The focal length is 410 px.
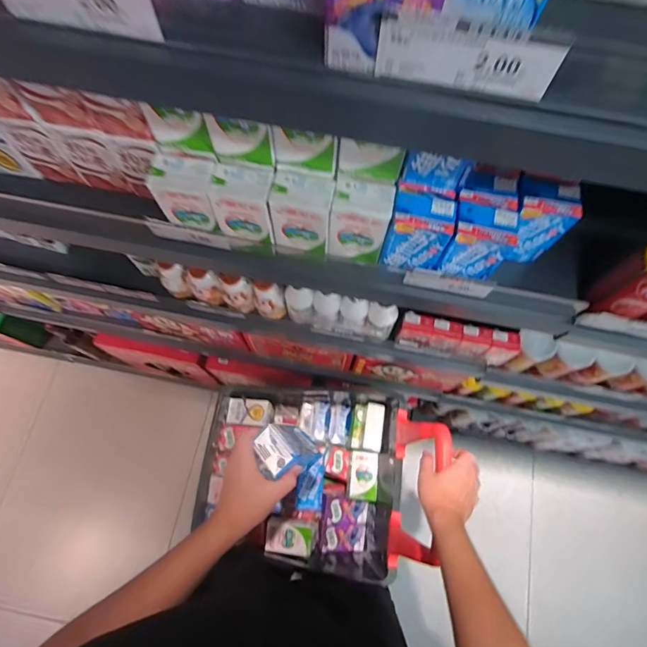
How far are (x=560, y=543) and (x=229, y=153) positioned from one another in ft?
6.248

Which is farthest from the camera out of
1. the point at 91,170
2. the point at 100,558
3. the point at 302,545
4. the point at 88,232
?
the point at 100,558

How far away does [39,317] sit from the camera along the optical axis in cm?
115.9

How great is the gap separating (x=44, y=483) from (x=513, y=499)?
70.89 inches

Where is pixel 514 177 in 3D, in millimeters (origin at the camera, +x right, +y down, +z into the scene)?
(208, -160, 446)

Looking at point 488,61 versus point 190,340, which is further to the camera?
point 190,340

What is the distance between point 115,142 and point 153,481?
1472 mm

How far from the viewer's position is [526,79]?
24.1cm

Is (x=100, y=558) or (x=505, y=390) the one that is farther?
(x=100, y=558)

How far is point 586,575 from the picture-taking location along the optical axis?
5.196ft

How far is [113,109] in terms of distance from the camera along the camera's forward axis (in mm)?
421

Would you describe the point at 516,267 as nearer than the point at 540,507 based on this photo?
Yes

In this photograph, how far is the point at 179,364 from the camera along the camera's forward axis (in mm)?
1279

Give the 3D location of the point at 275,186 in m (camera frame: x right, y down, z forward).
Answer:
(-0.050, -0.145, 0.435)

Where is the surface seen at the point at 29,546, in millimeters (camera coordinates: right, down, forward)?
(-1092, 830, 1528)

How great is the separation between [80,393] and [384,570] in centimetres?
141.1

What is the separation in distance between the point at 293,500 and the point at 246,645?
53.0 cm

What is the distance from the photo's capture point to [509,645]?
411 millimetres

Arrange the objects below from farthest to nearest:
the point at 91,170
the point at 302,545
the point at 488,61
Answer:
the point at 302,545, the point at 91,170, the point at 488,61

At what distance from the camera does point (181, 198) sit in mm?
454

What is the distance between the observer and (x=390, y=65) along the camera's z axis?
251 millimetres

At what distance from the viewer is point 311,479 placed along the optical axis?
1.054m

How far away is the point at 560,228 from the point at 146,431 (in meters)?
1.646
